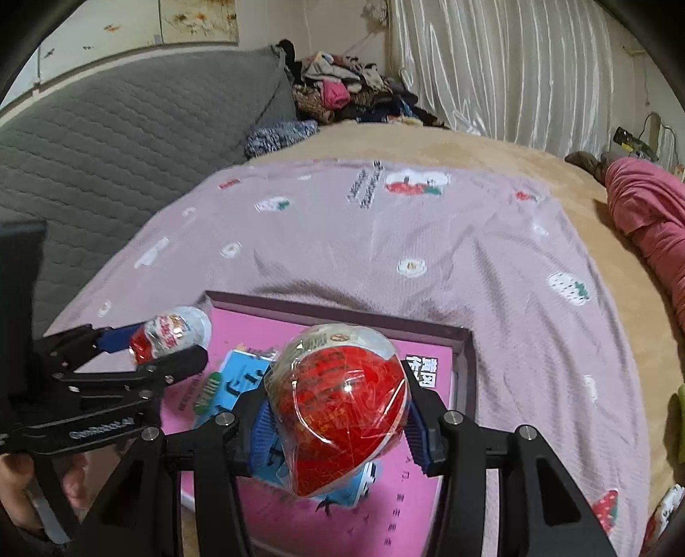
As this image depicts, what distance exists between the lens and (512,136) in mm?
1559

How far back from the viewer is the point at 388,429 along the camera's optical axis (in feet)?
0.248

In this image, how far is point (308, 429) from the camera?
0.241 ft

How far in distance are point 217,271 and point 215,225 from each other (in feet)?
0.492

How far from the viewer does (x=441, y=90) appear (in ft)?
4.777

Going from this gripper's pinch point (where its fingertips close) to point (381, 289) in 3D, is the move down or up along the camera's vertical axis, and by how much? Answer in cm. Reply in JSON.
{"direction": "up", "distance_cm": 4.8}

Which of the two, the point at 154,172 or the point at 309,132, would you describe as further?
the point at 309,132

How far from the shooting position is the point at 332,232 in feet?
1.273

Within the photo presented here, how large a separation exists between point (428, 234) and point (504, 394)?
0.246 m

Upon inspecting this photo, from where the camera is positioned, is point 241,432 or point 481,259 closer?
point 241,432

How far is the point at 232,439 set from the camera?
68 millimetres

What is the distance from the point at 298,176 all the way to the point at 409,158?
1.081 feet

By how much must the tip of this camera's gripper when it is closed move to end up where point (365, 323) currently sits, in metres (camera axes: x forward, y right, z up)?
(0.127, 0.024, 0.013)

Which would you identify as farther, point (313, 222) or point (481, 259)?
point (313, 222)

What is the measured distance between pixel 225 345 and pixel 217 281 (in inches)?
4.55

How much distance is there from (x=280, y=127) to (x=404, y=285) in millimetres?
1088

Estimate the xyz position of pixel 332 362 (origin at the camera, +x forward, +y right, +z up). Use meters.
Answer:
(0.083, -0.002, -0.020)

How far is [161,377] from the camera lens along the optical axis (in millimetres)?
116

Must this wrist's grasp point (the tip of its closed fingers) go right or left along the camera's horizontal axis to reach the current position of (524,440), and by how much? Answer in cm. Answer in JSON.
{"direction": "right", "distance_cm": 5.4}

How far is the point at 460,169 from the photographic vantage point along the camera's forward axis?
57.7cm

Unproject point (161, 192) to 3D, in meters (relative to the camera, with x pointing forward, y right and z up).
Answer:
(0.626, -0.554, 0.332)

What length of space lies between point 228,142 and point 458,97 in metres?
1.794

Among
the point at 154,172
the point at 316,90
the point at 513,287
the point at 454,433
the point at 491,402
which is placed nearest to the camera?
the point at 454,433

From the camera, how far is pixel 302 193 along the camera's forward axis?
500 mm

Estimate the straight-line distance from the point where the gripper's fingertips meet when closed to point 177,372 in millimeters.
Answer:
97

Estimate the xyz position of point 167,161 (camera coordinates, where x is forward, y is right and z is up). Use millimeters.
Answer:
(620, -551, 441)

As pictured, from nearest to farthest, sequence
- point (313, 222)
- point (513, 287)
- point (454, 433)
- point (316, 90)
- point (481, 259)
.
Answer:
point (454, 433)
point (513, 287)
point (481, 259)
point (313, 222)
point (316, 90)
